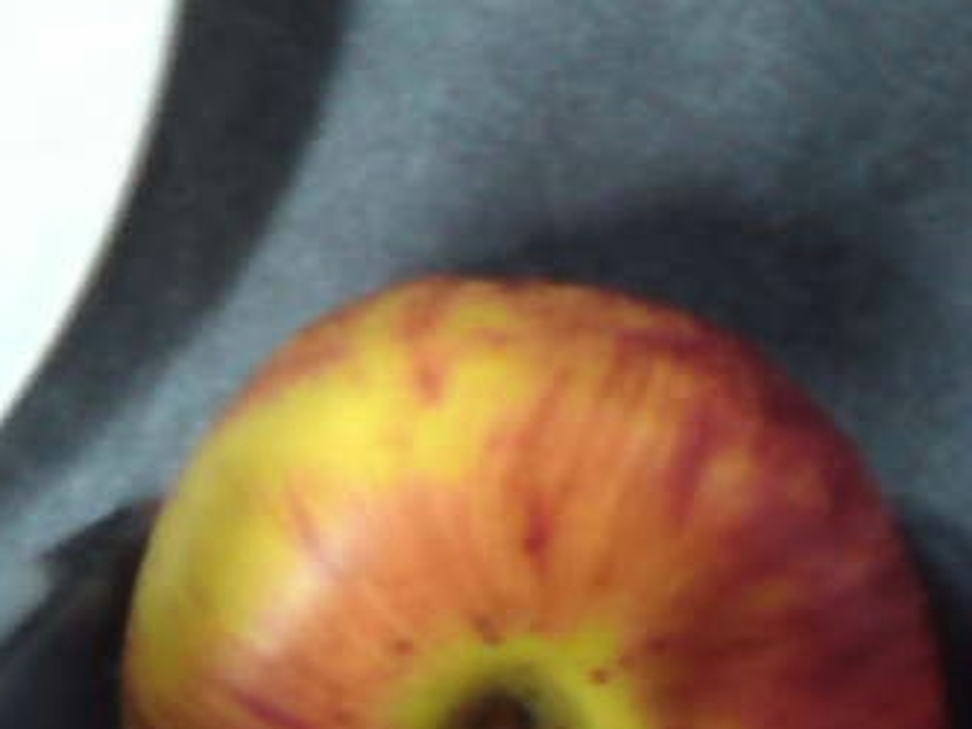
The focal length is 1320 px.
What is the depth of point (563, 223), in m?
0.16
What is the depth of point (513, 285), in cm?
11.2
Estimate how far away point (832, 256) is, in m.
0.16
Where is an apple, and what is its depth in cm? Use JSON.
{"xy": [522, 581], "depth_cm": 9.4}
